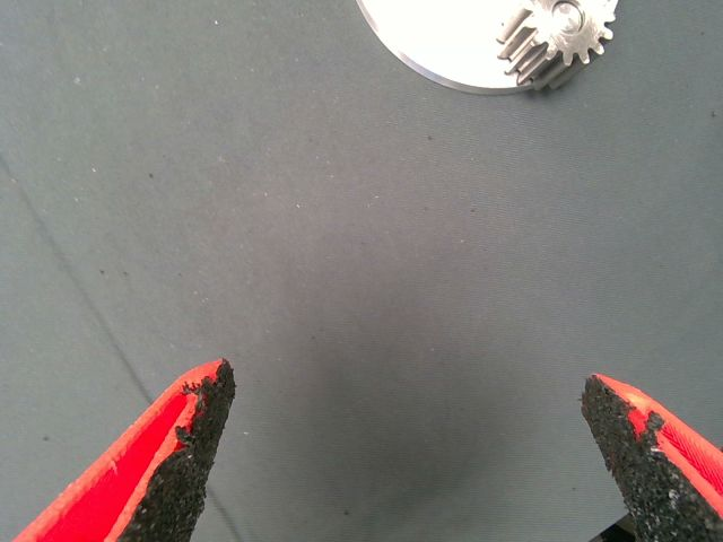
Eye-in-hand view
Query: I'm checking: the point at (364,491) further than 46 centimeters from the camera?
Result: No.
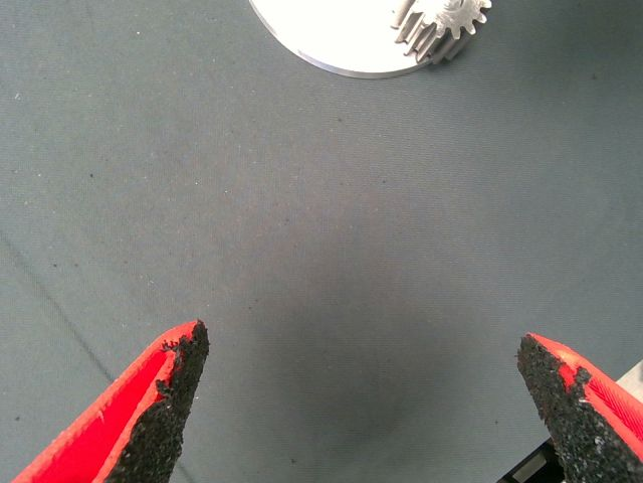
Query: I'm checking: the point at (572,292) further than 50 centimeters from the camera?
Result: No.
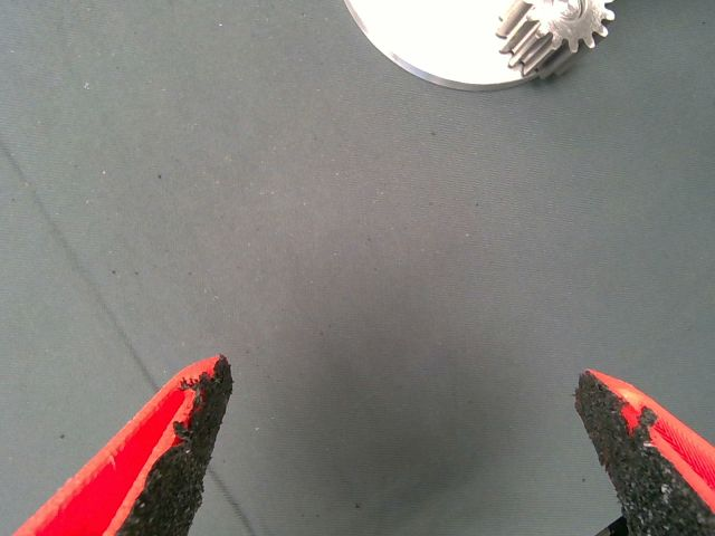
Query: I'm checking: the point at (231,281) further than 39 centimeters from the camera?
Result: No.
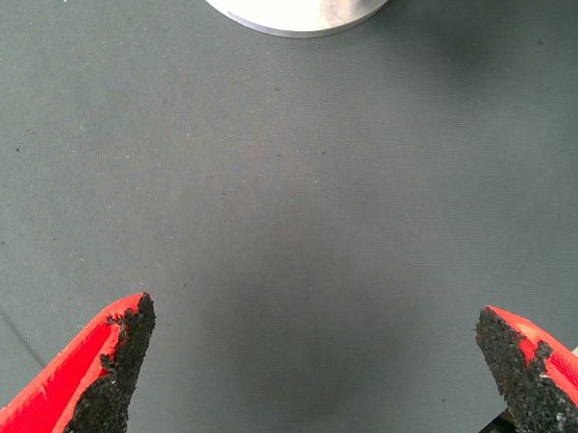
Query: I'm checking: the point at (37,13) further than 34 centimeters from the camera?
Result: No.
